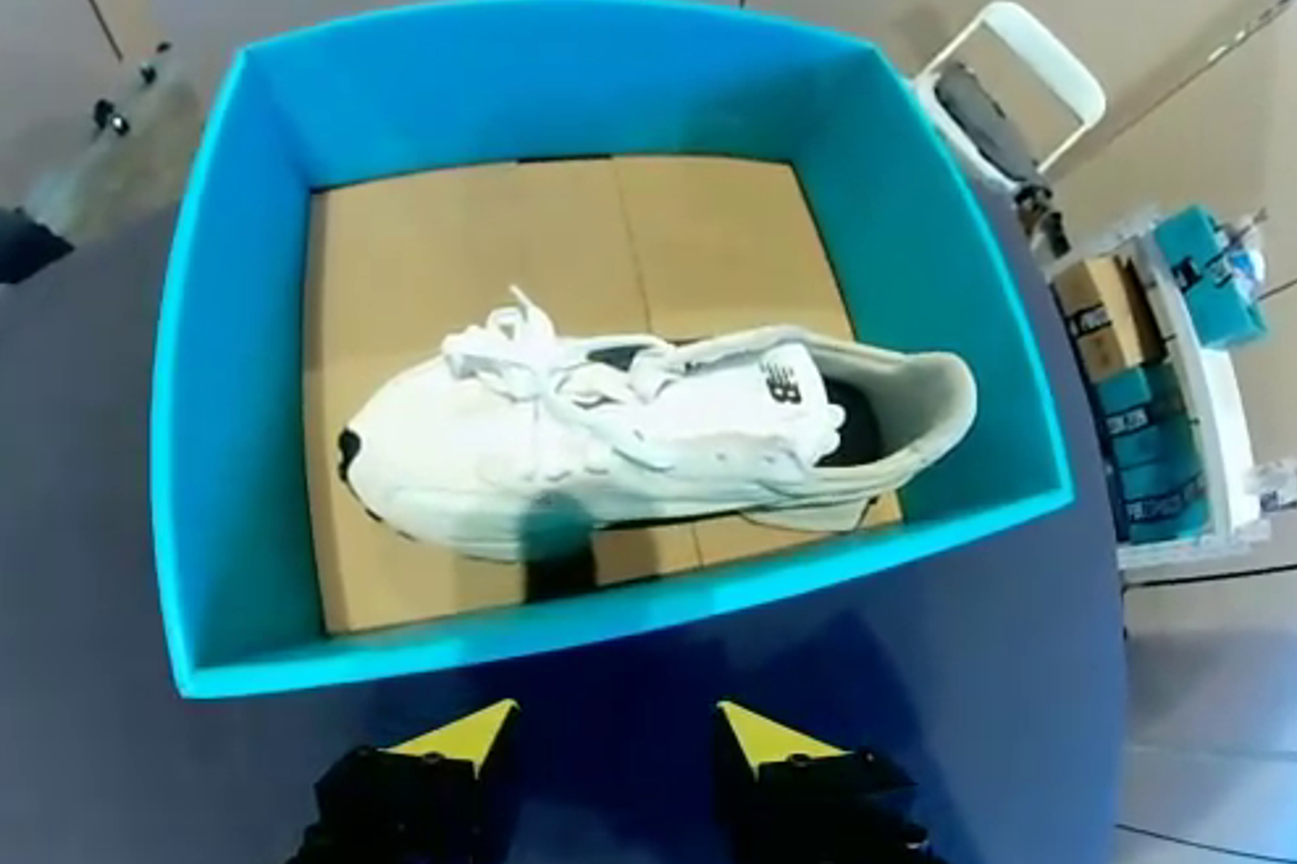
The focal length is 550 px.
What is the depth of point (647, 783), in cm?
28.2
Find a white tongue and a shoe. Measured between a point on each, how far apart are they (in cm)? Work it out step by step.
White tongue: pixel (760, 395), depth ≈ 21.2 cm
Shoe: pixel (521, 442), depth ≈ 21.4 cm
Offset in the image plane ≈ 9.6 cm
Depth offset = 21.4 − 21.2 = 0.2 cm
Straight-line distance = √(offset in the image plane² + depth offset²) = √(9.6² + 0.2²) = 9.6 cm
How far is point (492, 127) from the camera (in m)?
0.281
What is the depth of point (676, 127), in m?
0.310
